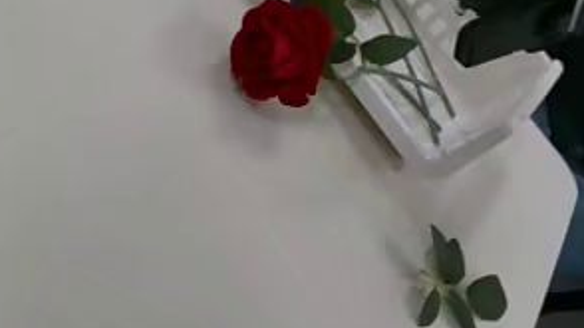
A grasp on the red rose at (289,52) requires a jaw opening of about 8.3 cm.
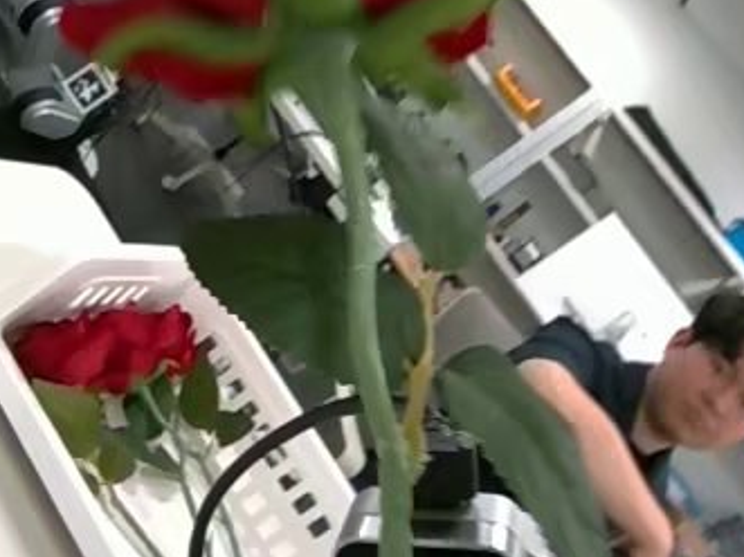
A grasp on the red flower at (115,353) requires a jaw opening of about 6.1 cm.
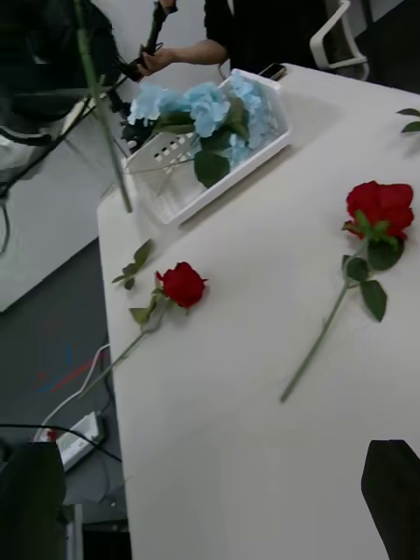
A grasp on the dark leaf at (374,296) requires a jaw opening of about 2.8 cm.
